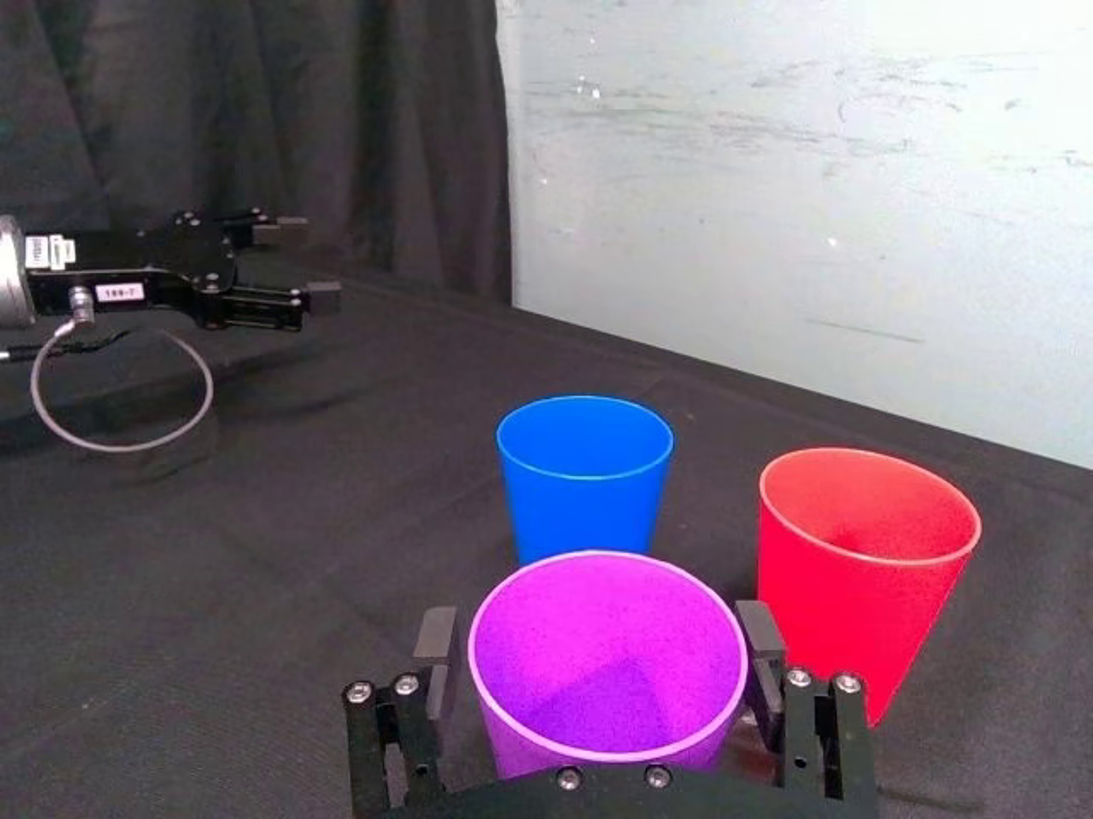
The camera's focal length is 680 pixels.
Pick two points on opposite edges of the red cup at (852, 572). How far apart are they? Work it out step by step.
Actual span ≈ 5.8 cm
Opposite edges: (760, 522), (937, 619)
Span in the image = √((937 − 760)² + (619 − 522)²) = 202 px
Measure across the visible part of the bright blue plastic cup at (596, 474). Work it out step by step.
Actual span ≈ 5.6 cm
Opposite edges: (506, 484), (666, 467)
Span in the image = √((666 − 506)² + (484 − 467)²) = 161 px
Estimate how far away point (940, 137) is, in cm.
62.0
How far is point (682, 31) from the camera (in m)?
0.741
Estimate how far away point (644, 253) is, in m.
0.871
